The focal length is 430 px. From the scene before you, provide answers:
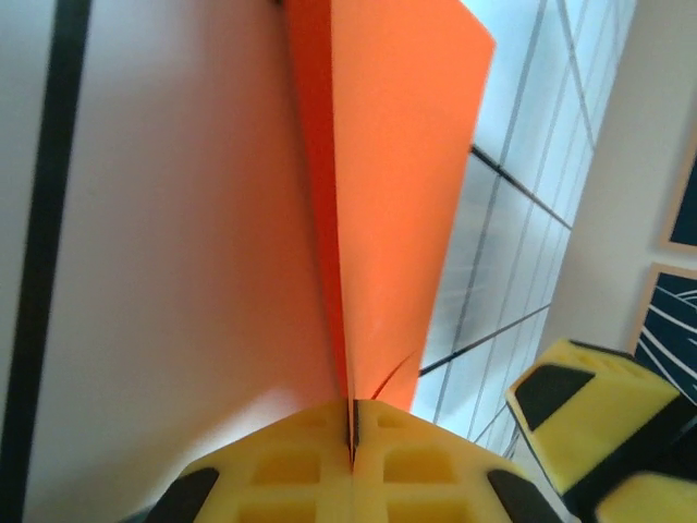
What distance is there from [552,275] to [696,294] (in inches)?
8.61

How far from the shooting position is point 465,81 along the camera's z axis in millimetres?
148

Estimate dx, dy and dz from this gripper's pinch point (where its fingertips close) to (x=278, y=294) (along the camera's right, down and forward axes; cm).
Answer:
(-1.7, -2.7, 0.4)

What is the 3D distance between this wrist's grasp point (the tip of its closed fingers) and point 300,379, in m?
0.025

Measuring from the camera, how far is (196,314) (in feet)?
0.262

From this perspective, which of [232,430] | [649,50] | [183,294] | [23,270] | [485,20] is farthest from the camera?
[649,50]

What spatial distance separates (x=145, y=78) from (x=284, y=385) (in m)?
0.076

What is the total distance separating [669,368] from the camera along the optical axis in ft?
1.843

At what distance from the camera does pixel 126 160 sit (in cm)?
6.2

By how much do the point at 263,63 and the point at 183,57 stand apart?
0.055 ft

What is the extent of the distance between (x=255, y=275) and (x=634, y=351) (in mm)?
646

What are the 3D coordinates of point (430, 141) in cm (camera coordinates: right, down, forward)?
(2.7, -3.9, 13.7)

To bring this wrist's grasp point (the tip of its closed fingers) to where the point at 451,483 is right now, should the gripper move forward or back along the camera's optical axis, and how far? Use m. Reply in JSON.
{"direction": "back", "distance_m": 0.031}

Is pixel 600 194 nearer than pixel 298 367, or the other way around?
pixel 298 367

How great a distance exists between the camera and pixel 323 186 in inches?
3.82

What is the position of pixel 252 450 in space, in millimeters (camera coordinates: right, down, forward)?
(-15, 30, 70)

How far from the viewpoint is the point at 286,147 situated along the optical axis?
3.46 inches

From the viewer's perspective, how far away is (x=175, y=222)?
0.071m

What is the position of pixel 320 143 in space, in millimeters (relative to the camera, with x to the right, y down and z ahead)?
(-5, -26, 91)

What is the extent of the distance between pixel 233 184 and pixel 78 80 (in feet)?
0.097

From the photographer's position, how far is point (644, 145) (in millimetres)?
570

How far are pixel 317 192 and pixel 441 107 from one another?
0.209 feet

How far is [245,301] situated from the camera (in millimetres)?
90

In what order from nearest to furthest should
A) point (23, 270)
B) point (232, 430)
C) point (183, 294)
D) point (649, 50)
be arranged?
point (23, 270), point (183, 294), point (232, 430), point (649, 50)

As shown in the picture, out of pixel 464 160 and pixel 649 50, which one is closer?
pixel 464 160

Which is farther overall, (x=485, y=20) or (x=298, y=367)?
(x=485, y=20)

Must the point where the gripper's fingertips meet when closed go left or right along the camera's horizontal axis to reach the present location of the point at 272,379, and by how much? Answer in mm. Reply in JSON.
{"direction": "left", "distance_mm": 19}
